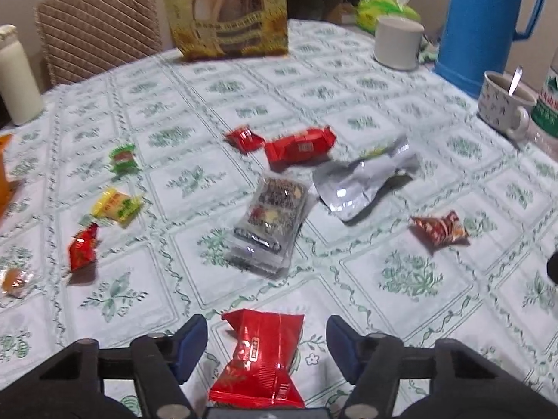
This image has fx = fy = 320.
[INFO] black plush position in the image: Not in this picture.
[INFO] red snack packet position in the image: <261, 360>
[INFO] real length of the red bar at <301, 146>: 2.6 in.
